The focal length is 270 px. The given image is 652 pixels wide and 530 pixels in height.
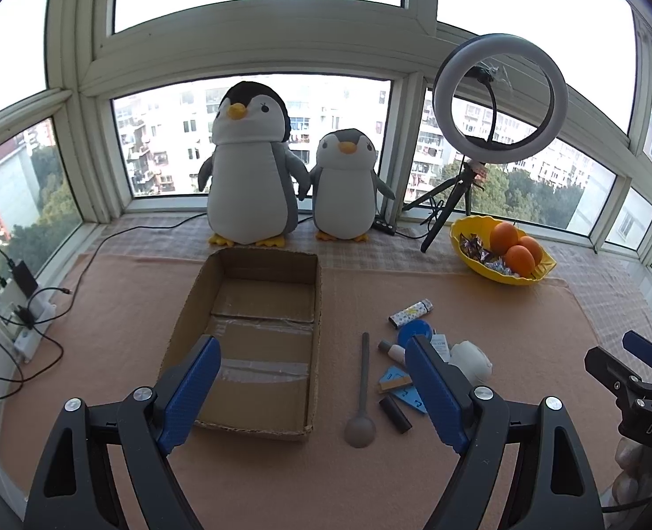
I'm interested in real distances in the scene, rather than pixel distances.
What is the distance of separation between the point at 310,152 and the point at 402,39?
300mm

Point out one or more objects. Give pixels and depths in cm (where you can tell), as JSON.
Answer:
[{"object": "charger", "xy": [22, 297]}, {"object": "grey spoon", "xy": [363, 394], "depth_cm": 30.6}, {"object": "small plush penguin", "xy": [347, 187], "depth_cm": 46.7}, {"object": "open cardboard box", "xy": [248, 337], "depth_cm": 35.3}, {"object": "large plush penguin", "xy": [250, 169], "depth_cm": 42.3}]

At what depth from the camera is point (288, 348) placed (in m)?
0.348

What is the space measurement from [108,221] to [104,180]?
0.114 meters

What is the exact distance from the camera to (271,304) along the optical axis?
1.310 ft

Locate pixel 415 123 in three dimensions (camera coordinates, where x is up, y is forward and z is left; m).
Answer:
(0.267, 0.449, -0.173)

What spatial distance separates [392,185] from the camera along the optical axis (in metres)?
0.546

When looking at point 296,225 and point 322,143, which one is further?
point 296,225

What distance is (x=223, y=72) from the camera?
389 mm

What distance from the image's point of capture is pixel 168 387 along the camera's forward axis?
71mm

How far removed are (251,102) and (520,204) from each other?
74.9 centimetres

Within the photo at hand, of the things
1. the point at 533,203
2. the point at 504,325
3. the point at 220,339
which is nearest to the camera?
the point at 220,339

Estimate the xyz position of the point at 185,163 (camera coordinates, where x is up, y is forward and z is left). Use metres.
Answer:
(0.240, 0.548, 0.329)

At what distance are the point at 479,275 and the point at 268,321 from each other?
0.416 metres

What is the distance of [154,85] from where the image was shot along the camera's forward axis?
0.391m

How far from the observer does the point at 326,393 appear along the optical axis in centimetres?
30.8

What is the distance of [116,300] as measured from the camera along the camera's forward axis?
1.214ft

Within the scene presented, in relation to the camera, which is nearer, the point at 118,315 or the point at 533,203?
the point at 118,315
